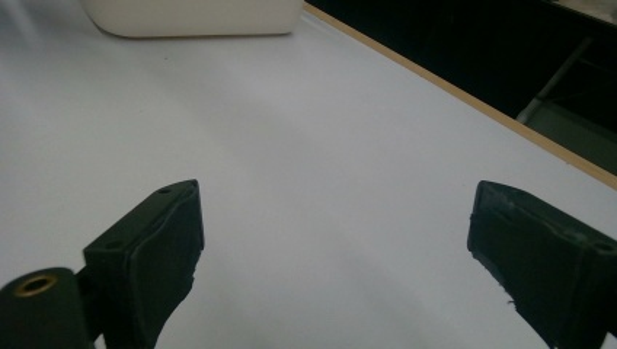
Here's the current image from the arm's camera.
Length of the straight line joining pixel 168,61 and pixel 15,169, in cm? 16.6 centimetres
What's the depth to pixel 332,106, in cm? 31.0 centimetres
How far are pixel 89,176 and pixel 235,205 from each other, in cm? 8.4 centimetres
Quick sanity check: pixel 15,169 more than 30 centimetres out from the camera? nope
ok so pixel 454,335 and pixel 168,61, which one is further away from the camera in this shot pixel 168,61
Pick the nearer of pixel 380,130 and pixel 89,176. pixel 89,176
How far is pixel 235,205 from me, looking through this camera, in cm? 19.1 centimetres
